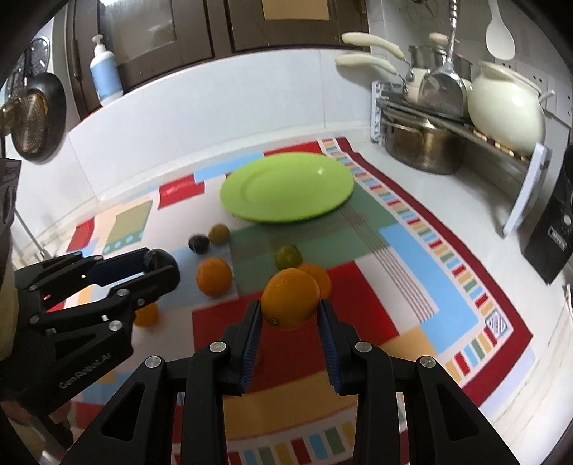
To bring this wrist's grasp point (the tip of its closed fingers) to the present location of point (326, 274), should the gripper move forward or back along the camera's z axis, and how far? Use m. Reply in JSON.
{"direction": "forward", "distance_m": 0.072}

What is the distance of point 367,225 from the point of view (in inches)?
11.14

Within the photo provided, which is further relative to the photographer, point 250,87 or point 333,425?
point 250,87

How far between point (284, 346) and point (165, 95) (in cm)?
47.7

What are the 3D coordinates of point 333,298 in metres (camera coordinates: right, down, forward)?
(0.044, 0.053, 0.214)

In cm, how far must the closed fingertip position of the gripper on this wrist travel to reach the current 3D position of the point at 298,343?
7.6

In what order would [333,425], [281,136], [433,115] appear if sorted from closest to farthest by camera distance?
[333,425]
[433,115]
[281,136]

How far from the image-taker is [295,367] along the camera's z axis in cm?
16.9

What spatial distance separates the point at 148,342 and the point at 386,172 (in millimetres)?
468

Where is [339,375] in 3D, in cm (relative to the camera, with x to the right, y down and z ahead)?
(1.7, 4.4, 6.4)

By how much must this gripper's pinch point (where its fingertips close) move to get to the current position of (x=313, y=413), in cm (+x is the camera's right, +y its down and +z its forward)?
(1.7, 9.7, 0.9)

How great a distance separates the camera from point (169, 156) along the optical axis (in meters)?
0.403

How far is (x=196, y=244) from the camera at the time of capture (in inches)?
10.38

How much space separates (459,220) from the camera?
0.894ft

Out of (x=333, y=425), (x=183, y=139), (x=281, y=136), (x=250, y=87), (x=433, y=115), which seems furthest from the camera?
(x=281, y=136)

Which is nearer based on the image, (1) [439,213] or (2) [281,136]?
(1) [439,213]

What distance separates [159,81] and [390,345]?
1.817 ft

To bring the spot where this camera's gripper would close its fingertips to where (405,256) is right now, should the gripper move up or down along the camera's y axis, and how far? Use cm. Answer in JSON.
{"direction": "up", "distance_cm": 2.4}

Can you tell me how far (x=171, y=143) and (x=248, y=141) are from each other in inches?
6.74

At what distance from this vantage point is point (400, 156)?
40.5 cm

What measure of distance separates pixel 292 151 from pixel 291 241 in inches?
10.56

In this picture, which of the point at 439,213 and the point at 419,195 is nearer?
the point at 439,213

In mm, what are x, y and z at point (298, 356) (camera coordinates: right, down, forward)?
(7, 96, 176)

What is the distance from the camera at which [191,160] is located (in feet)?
1.383

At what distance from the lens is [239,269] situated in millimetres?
253

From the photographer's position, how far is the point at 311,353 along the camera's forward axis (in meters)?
0.176

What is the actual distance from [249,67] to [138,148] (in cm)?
29.0
